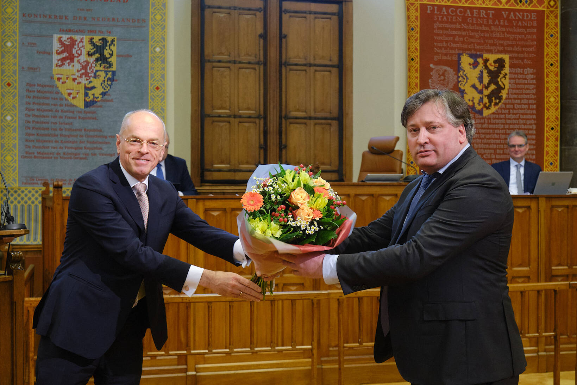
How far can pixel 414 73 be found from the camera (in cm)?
787

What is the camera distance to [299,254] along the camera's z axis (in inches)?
77.0

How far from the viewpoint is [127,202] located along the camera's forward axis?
2114 millimetres

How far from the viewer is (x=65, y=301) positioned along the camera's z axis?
1957 millimetres

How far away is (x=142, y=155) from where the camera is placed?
2.10 metres

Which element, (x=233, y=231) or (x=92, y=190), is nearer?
(x=92, y=190)

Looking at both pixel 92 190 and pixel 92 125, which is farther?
pixel 92 125

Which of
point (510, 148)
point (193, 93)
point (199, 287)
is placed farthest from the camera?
point (193, 93)

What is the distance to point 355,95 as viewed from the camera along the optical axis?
8.02 metres

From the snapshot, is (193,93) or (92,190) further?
(193,93)

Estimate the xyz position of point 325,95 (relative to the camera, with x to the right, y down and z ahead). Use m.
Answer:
(0.54, -1.43, 7.95)

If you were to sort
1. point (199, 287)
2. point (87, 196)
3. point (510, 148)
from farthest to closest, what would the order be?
point (510, 148) → point (199, 287) → point (87, 196)

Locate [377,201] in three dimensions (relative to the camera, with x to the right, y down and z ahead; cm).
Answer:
(79, 8, 482)

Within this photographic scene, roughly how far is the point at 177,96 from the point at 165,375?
4338 millimetres

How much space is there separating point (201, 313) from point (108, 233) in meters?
2.55

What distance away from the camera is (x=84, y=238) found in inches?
81.2

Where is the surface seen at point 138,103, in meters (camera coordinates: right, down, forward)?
(-1.98, -1.17, 7.09)

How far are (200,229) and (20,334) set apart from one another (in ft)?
4.09

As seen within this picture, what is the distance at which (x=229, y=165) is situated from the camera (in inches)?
302

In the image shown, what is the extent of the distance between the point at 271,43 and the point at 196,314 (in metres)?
4.64

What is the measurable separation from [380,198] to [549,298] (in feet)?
5.80

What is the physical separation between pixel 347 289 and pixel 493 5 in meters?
7.45

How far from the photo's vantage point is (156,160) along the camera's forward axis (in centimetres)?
216
